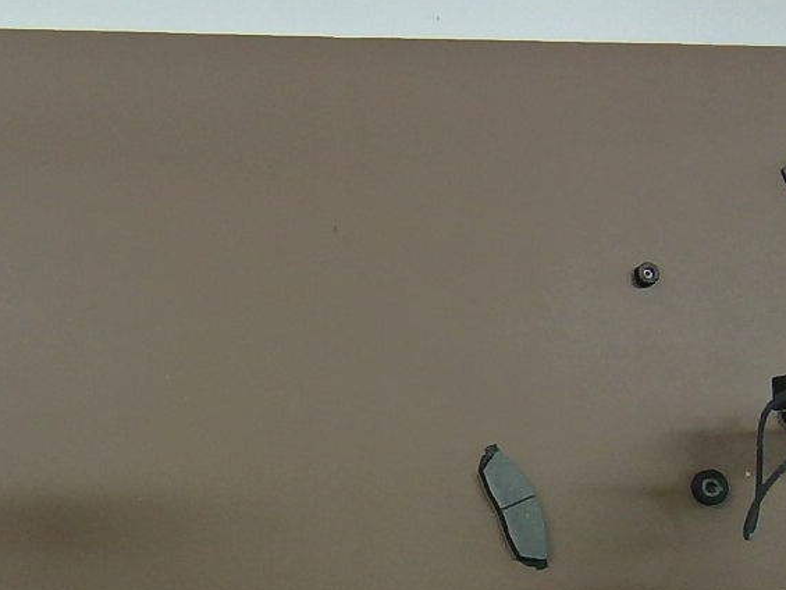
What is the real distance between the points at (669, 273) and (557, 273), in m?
0.11
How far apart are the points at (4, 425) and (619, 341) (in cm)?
57.5
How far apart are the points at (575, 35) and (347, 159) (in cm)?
25.8
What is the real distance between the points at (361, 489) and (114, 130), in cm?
41.7
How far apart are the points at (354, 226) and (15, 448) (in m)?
0.38
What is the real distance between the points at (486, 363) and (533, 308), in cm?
7.0
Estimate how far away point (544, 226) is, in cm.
90.3
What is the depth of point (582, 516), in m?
0.87
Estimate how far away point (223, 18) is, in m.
0.94
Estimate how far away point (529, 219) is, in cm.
90.3
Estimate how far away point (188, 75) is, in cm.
92.6
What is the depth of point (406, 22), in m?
0.94
